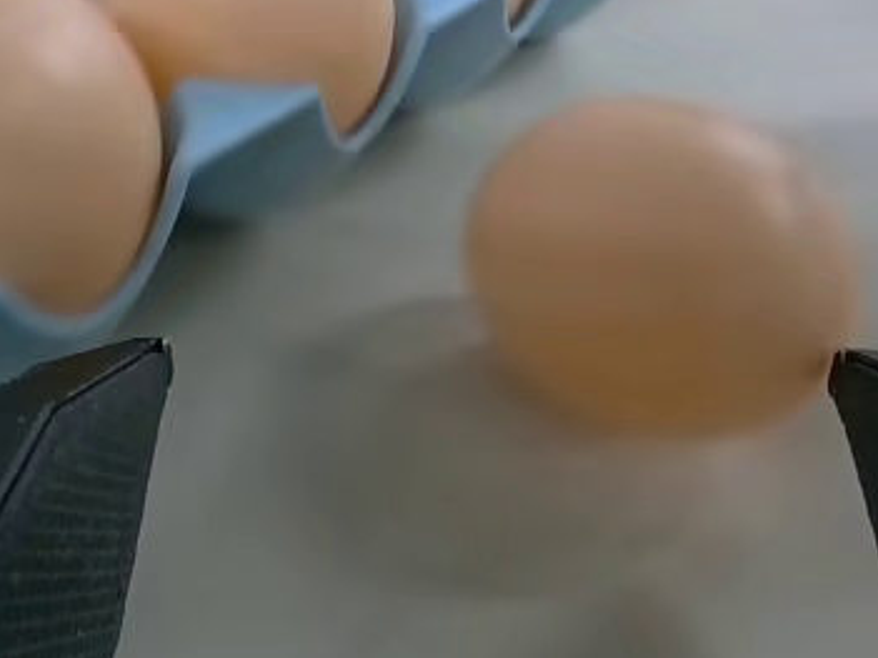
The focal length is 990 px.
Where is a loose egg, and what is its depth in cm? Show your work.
Position in the image: (659, 261)
Edge pixels: (469, 267), (856, 267)
Size in the image = 856 - 469 = 387 px
Real size ≈ 4.5 cm
Distance from the camera = focal length × real size / size in the image = 990 × 4.5 / 387 = 11.5 cm
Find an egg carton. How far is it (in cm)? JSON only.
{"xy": [461, 13], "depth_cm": 16.1}
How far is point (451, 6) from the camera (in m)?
0.160
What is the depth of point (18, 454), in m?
0.068
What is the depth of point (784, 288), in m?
0.106
